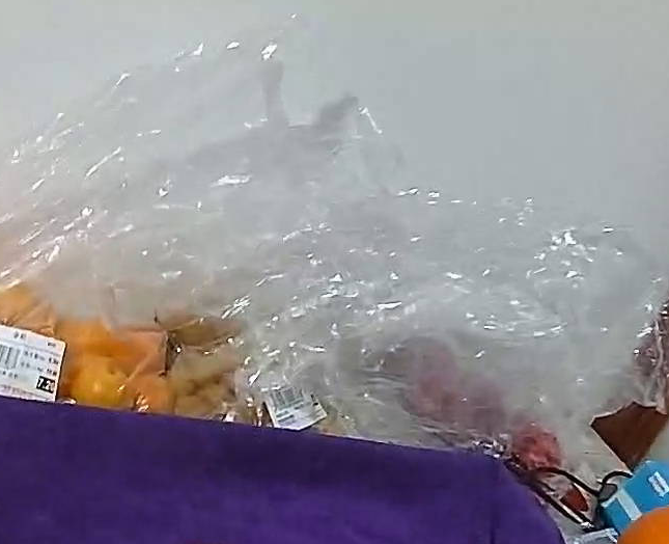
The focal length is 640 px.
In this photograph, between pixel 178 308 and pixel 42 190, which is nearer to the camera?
pixel 42 190

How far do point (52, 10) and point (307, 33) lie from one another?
0.160 meters

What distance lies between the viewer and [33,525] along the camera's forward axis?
0.752ft

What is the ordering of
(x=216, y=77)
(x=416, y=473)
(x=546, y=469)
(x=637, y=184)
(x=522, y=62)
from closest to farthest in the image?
(x=216, y=77) → (x=416, y=473) → (x=546, y=469) → (x=522, y=62) → (x=637, y=184)

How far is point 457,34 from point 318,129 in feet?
0.435

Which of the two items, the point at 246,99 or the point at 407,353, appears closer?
the point at 246,99

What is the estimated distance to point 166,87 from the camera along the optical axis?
1.010 ft

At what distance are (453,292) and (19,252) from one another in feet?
0.795

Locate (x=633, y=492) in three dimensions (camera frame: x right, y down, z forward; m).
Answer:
(0.231, 0.145, 0.423)

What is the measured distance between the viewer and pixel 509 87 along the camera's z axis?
483 mm

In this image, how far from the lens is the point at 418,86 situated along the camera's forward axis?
1.490ft

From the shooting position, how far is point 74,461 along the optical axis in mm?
264

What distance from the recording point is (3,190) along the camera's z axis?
0.299 m

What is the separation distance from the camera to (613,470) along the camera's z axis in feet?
1.883

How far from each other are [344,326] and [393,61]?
20.1cm

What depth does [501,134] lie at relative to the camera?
49.8 centimetres

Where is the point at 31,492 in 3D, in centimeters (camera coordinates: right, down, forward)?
(-13.1, 9.2, 24.2)

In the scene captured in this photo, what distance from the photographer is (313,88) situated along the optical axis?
0.424 metres

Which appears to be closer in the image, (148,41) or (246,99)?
(246,99)

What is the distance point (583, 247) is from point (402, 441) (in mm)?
169

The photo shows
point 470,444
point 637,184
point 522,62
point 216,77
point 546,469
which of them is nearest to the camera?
point 216,77

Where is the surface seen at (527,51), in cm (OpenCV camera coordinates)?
(15.6, -18.3, 47.5)

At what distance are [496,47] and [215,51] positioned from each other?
0.825 ft
